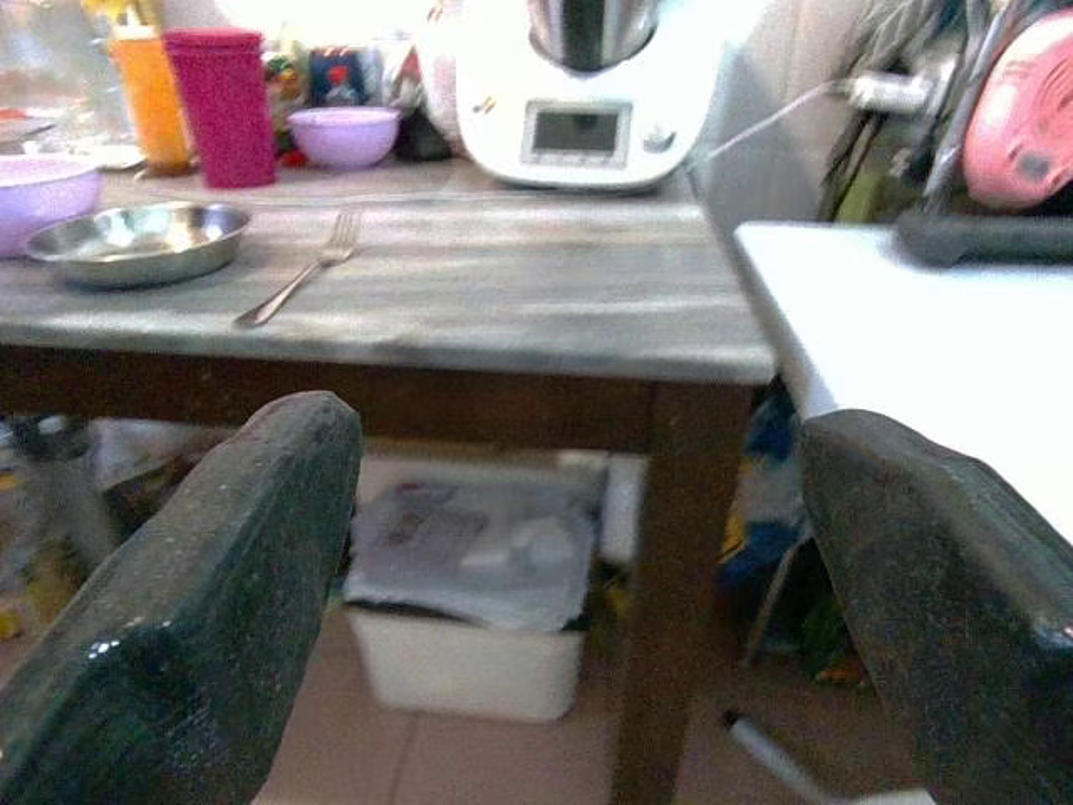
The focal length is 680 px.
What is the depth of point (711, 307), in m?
0.46
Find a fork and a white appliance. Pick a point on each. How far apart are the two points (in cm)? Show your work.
Fork: pixel (341, 247), depth ~ 56.8 cm
White appliance: pixel (545, 124), depth ~ 74.5 cm
Gap in the image plane ~ 24.4 cm
Depth gap = 74.5 - 56.8 = 17.7 cm
Distance = sqrt(gap in the image plane**2 + depth gap**2) = sqrt(24.4**2 + 17.7**2) = 30.1 cm
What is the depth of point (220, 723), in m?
0.06
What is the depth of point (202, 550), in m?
0.06
